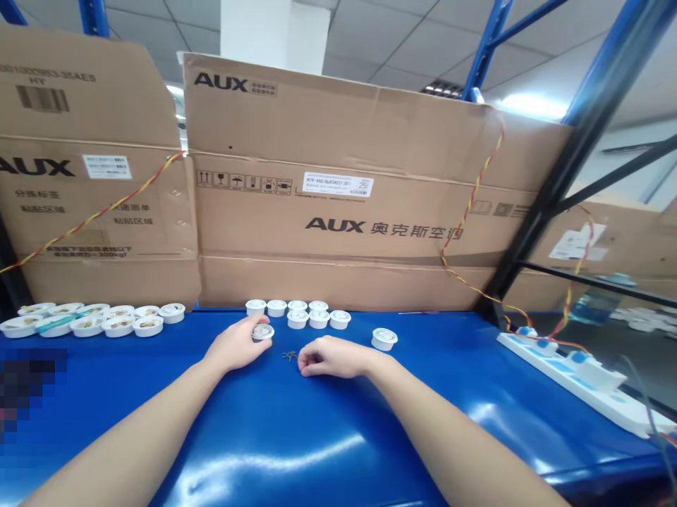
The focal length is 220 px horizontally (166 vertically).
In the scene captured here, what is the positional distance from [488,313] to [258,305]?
652 mm

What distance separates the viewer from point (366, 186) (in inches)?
18.73

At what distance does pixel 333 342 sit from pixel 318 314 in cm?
15.7

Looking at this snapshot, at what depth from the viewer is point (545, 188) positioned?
61.4cm

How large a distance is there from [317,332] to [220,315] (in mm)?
246

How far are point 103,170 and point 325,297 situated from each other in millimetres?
569

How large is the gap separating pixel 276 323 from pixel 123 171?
0.500m

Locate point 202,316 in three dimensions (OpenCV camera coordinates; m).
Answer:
(-0.326, 0.200, 0.489)

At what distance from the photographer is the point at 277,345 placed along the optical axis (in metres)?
0.432

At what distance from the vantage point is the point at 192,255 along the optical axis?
0.440 metres

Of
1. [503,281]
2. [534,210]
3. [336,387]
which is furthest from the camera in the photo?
[503,281]

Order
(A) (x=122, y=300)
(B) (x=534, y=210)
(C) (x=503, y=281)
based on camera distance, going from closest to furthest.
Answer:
(A) (x=122, y=300), (B) (x=534, y=210), (C) (x=503, y=281)

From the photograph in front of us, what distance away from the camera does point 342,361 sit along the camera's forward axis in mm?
334

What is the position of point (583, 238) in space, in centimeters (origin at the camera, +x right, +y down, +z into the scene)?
(66.3, -5.6, 73.4)

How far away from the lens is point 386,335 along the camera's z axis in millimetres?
480

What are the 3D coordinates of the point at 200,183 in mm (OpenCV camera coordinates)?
(-271, -181, 398)

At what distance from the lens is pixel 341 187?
1.526 feet

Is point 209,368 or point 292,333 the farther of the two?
point 292,333

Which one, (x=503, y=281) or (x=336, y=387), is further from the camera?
(x=503, y=281)

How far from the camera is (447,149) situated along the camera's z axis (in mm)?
487

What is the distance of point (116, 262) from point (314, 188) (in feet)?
1.487

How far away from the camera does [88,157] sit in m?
0.321

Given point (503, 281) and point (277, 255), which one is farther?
point (503, 281)
